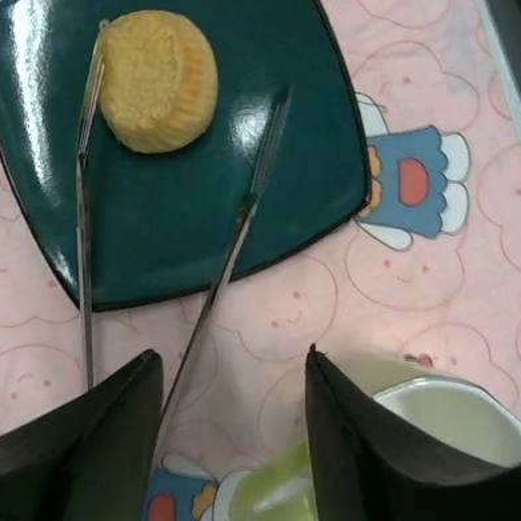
What is the Euclidean distance between the bread at (157, 83) and the plate at (268, 177)? About 0.071 m, straight-line.
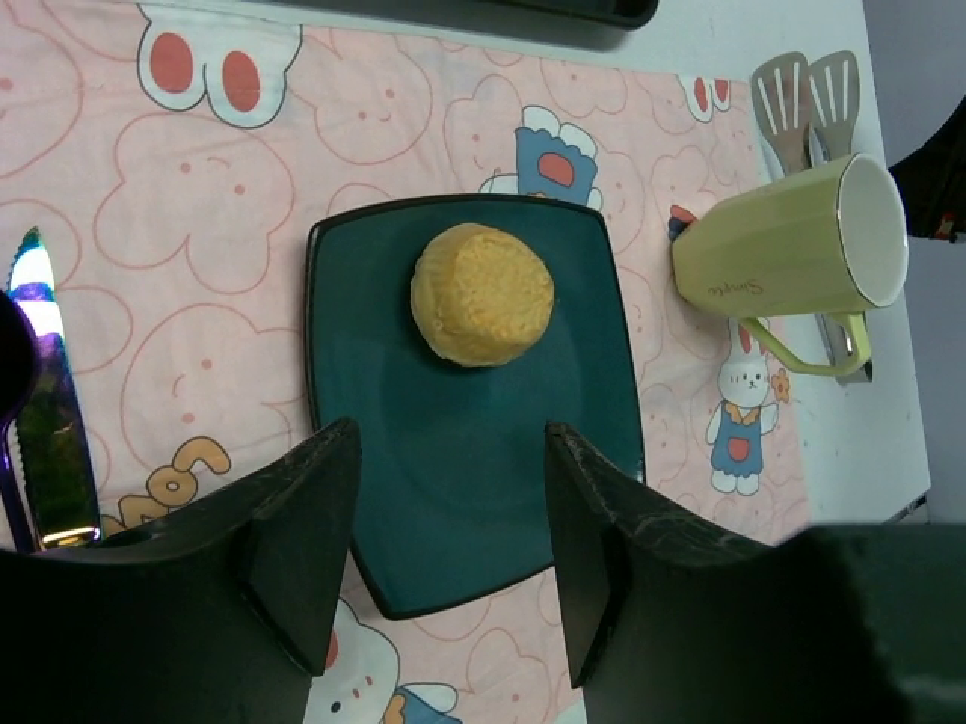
What is the Euclidean distance between the bun at (482, 294) and the plate at (453, 498)? About 0.095 m, straight-line.
